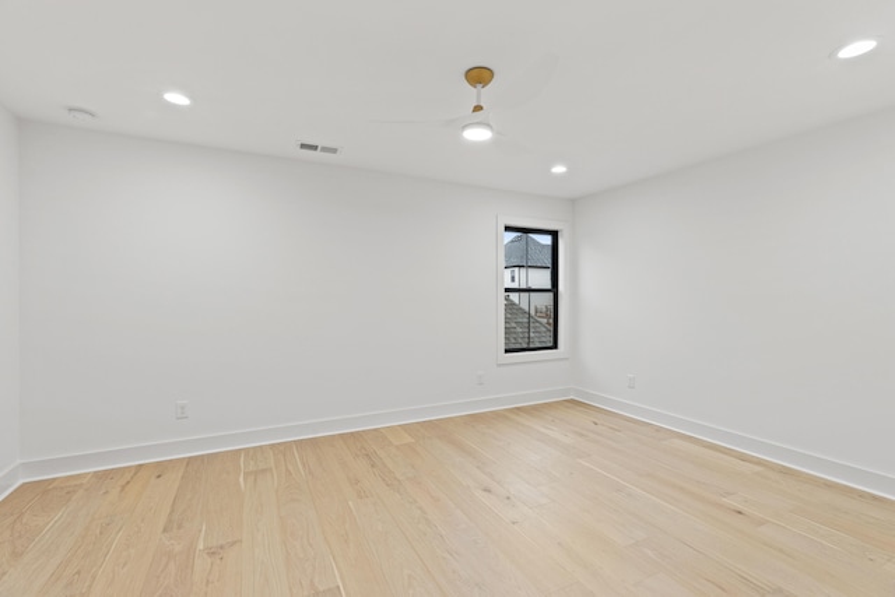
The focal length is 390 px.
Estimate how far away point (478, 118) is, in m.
1.991
